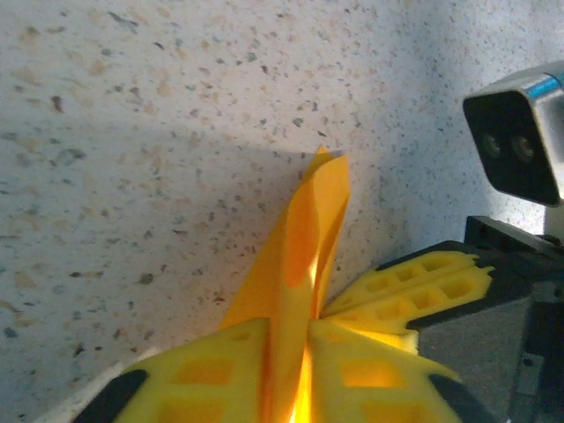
In this photo, of point <302, 35> and point <383, 38>, the one closer to the camera is point <302, 35>.
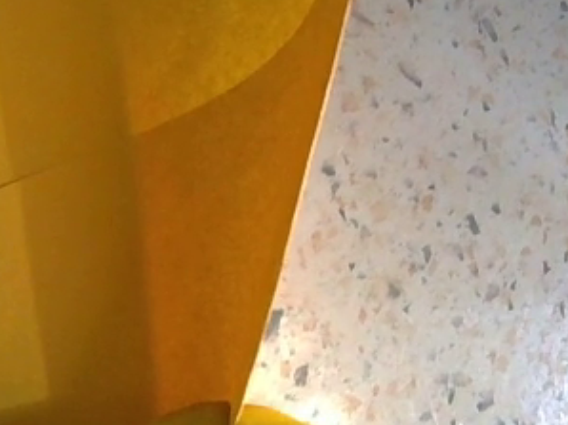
In this photo, of point <86, 347> and point <511, 382>, the one closer to the camera is point <86, 347>.
